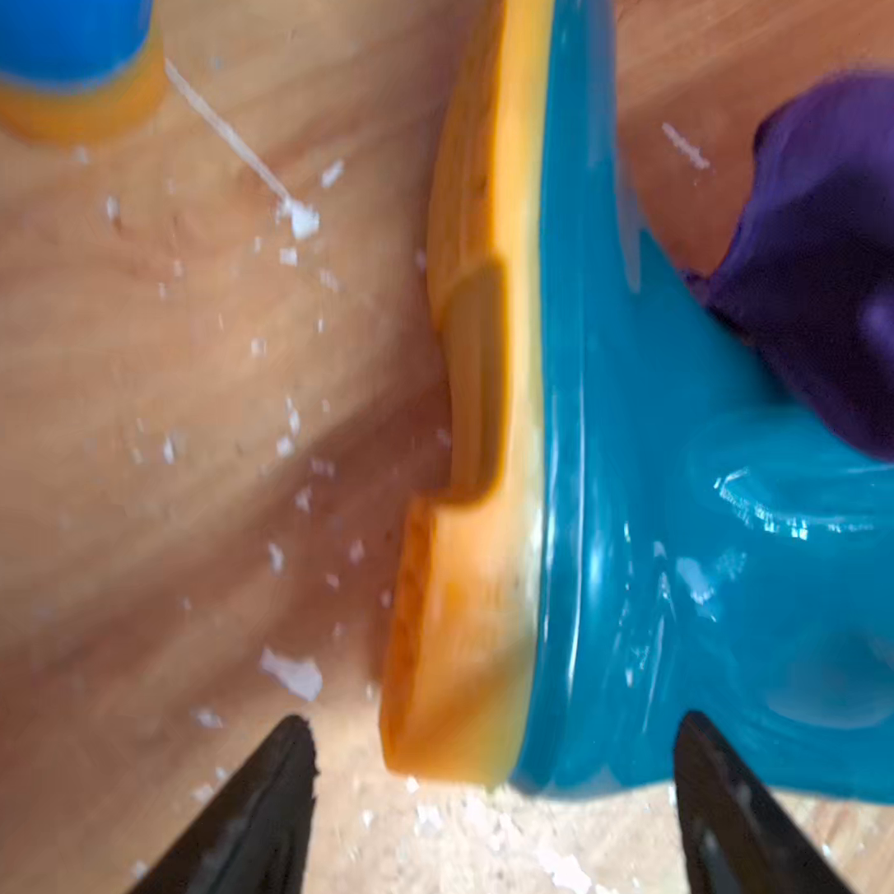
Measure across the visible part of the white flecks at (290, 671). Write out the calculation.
True size ≈ 2.0 cm
Endpoints: (261, 657), (322, 687)
Apparent size = sqrt((322 - 261)^2 + (687 - 657)^2) = 68 px
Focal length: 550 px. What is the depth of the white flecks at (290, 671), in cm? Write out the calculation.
Distance = focal length * true size / apparent size = 550 * 2.0 / 68 = 16.2 cm
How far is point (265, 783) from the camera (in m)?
0.080
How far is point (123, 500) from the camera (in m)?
0.158
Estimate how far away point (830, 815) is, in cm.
20.3
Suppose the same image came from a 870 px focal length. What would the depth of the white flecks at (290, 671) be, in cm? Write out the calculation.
Distance = focal length * true size / apparent size = 870 * 2.0 / 68 = 25.6 cm
